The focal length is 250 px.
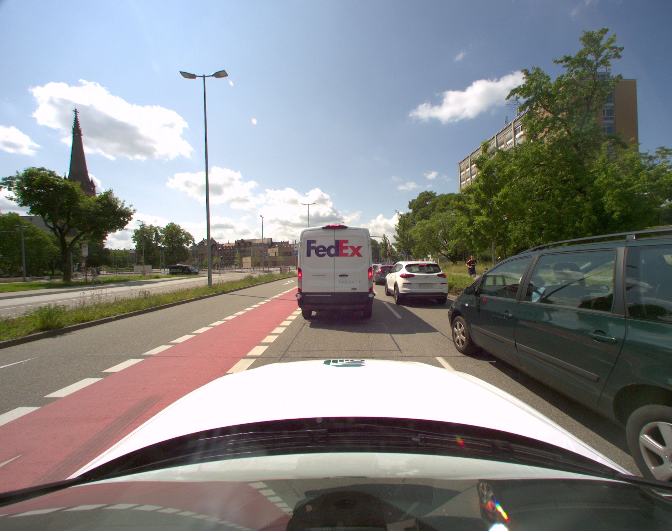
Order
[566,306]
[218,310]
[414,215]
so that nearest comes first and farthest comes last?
1. [566,306]
2. [218,310]
3. [414,215]

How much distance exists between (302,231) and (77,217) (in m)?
30.7

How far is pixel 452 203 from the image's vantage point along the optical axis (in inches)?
383

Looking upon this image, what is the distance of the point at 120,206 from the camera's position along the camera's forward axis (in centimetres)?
2776

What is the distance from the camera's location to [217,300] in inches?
430

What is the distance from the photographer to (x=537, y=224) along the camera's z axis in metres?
17.8

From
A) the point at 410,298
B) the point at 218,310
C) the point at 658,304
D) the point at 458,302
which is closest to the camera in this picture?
the point at 658,304

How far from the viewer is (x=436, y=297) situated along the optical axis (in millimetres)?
9385

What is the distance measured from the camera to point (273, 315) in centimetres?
770

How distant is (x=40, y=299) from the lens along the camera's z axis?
48.0 feet

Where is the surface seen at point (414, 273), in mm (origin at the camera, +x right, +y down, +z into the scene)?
(2628, 321, 8969)

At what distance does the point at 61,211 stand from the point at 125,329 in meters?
28.5

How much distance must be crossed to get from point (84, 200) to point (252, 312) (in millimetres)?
28919

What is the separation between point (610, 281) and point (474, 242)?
19435 mm

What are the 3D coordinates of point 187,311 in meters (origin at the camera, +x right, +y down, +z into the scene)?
(-5.25, 1.59, 8.63)

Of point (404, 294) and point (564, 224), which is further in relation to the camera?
point (564, 224)

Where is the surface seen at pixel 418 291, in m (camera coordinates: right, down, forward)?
(2.73, 0.96, 8.85)

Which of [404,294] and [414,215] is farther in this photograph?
[414,215]

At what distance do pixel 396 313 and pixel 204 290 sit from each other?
32.6 feet

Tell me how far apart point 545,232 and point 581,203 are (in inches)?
96.2

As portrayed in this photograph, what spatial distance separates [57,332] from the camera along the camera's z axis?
18.6ft

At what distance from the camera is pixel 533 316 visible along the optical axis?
2.61 meters
